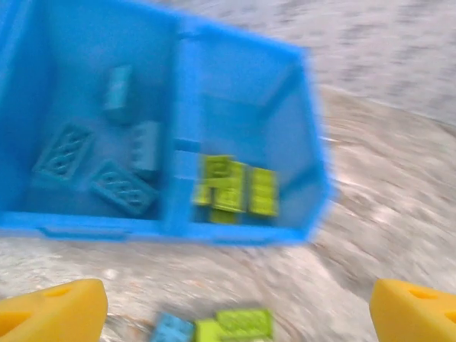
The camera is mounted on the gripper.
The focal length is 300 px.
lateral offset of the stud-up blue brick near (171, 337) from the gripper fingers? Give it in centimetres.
left: 6.2 cm
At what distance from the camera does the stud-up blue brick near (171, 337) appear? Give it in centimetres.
28.2 cm
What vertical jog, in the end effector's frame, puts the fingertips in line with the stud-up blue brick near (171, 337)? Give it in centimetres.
down: 18.2 cm
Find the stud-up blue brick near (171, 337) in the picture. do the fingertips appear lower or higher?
higher
